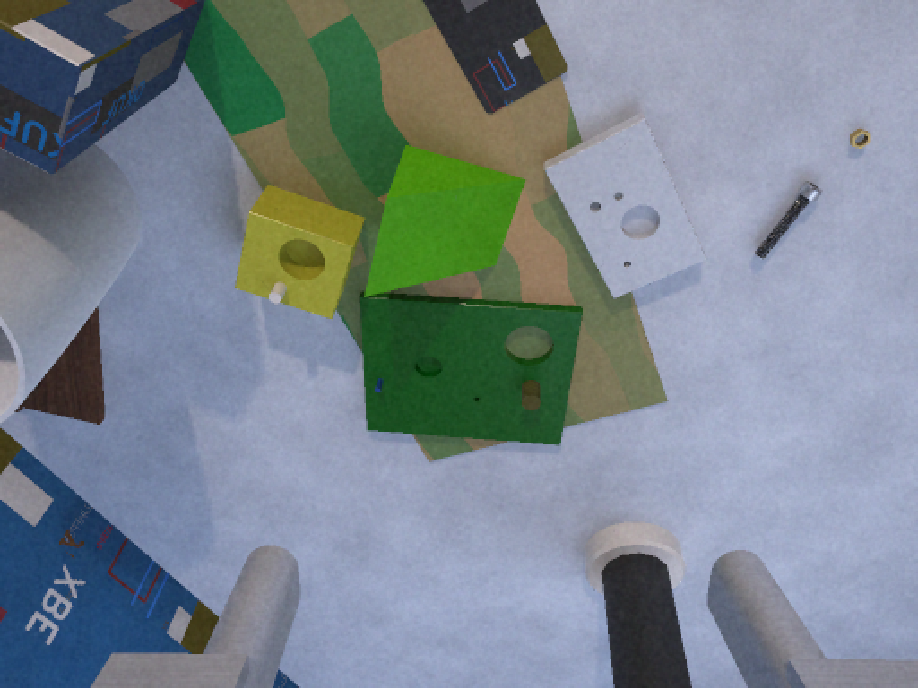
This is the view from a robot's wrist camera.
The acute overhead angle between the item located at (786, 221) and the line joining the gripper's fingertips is 67 deg.
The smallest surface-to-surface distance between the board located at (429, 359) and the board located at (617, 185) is 2.4 centimetres.
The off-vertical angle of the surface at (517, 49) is 90 deg.
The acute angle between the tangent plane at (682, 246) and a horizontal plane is 0 deg.
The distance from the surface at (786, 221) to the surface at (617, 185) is 11.2 centimetres.
